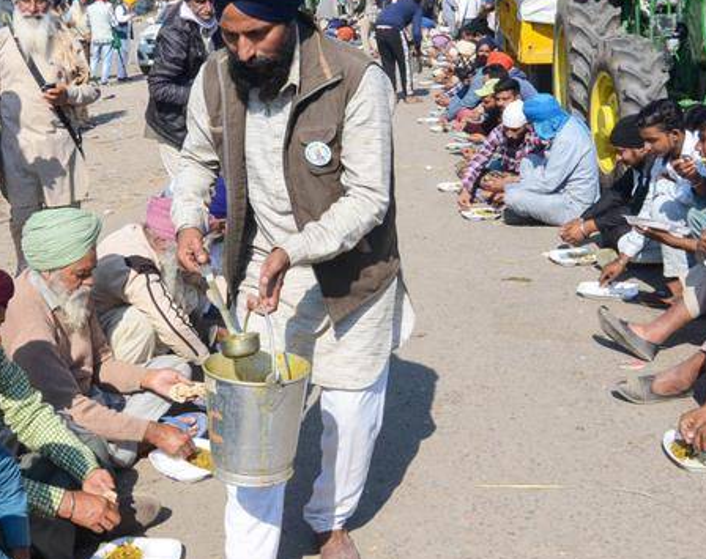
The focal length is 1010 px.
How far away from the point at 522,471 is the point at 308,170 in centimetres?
179

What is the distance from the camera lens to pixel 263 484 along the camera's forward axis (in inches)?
113

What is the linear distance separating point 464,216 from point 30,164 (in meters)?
4.00

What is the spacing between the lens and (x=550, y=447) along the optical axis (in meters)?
4.33

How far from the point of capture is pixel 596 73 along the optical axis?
868cm

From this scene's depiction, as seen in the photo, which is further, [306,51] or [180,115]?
[180,115]

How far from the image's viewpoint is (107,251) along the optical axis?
195 inches

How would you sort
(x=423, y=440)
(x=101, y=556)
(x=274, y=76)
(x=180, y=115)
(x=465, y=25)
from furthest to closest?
(x=465, y=25), (x=180, y=115), (x=423, y=440), (x=101, y=556), (x=274, y=76)

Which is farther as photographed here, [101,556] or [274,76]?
[101,556]

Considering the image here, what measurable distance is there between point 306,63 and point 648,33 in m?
6.99

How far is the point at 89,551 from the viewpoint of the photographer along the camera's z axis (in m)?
3.62

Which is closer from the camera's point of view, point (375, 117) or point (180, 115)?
point (375, 117)

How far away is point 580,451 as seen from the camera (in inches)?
169

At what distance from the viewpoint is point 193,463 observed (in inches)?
166

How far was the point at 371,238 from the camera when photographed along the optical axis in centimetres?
318

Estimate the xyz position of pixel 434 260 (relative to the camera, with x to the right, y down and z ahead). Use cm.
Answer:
(58, -14, 729)

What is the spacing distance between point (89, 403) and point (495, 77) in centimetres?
709

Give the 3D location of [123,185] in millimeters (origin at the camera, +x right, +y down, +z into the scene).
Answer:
(-2399, -989, 10454)

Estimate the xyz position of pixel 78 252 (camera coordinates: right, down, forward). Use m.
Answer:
(-1.06, -0.10, 3.86)

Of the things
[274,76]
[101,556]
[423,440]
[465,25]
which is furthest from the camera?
[465,25]

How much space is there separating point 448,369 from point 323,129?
2.54 m

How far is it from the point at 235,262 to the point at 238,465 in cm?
71

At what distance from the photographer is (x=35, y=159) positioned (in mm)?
5627
